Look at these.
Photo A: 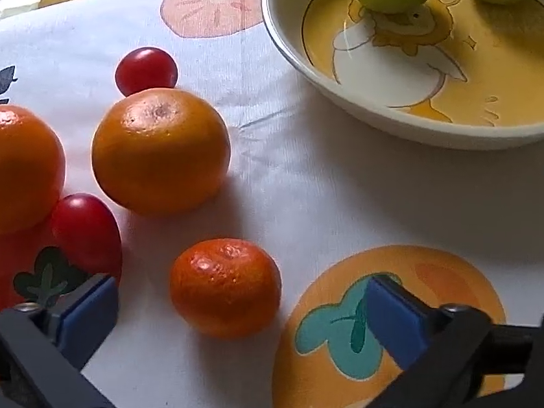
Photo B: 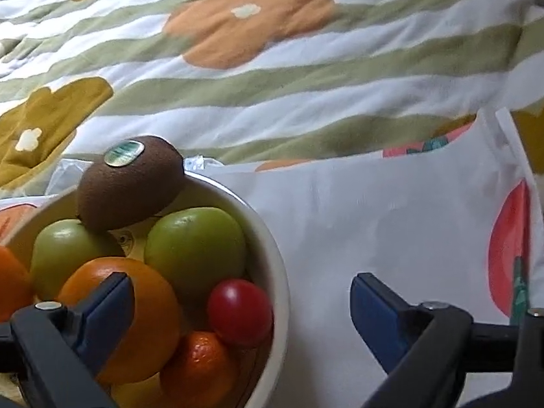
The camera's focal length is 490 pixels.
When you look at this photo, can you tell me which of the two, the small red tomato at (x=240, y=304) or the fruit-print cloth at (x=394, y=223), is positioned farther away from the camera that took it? The fruit-print cloth.
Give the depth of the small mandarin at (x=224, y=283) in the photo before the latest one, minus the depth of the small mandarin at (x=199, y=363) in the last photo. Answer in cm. -4.1 cm.
